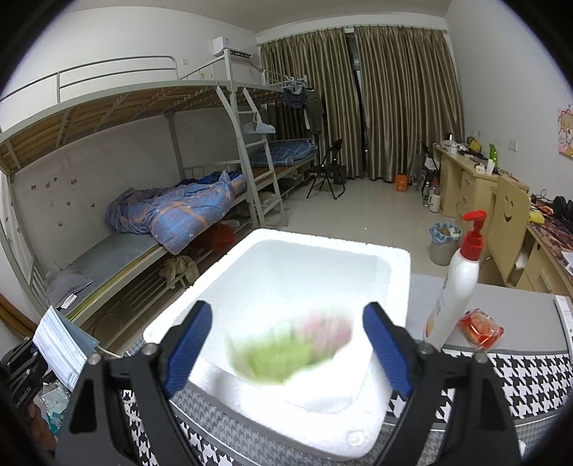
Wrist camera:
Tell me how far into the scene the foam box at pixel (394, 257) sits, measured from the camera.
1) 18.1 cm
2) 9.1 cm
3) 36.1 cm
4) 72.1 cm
1
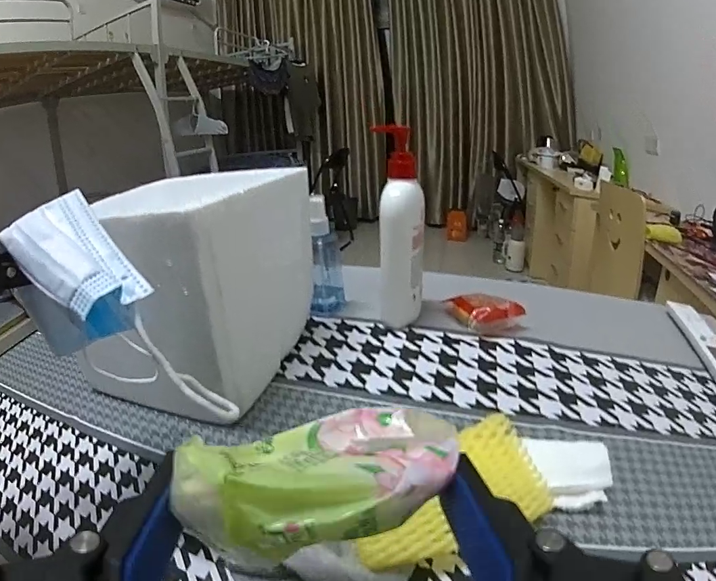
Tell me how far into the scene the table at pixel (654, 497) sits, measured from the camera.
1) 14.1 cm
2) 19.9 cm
2
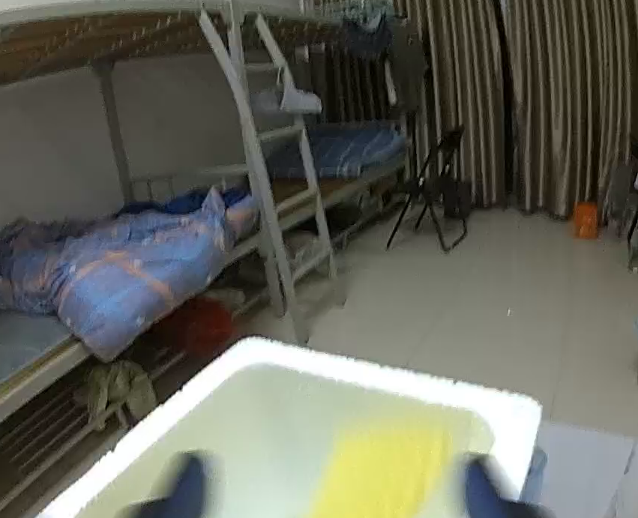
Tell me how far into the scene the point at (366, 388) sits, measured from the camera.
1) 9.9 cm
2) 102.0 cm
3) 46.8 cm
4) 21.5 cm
4
